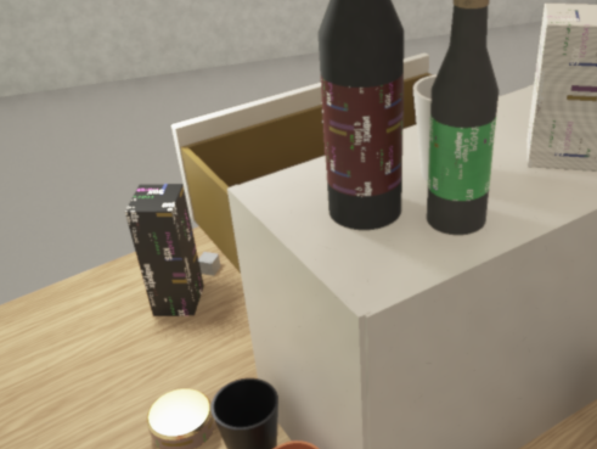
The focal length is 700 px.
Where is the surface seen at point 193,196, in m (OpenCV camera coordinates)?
(-0.145, -0.038, 0.985)

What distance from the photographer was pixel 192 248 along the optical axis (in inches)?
44.08

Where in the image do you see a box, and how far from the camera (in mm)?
[165,248], 1051 mm

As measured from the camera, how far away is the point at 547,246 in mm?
674

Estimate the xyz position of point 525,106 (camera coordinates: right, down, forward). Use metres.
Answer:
(0.296, -0.154, 0.895)

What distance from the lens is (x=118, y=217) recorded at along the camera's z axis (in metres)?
2.724

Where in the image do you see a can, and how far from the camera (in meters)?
(180, 421), 0.900 meters

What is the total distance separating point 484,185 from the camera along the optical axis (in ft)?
2.122

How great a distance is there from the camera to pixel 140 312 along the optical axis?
114.3cm

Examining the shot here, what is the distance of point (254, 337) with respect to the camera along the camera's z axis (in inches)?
34.82

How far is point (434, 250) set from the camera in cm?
65.3

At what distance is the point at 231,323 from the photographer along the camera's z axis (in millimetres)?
1103

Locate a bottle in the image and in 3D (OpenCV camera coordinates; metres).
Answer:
(463, 117), at (0.144, -0.093, 0.600)

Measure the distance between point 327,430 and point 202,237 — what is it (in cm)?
62.2
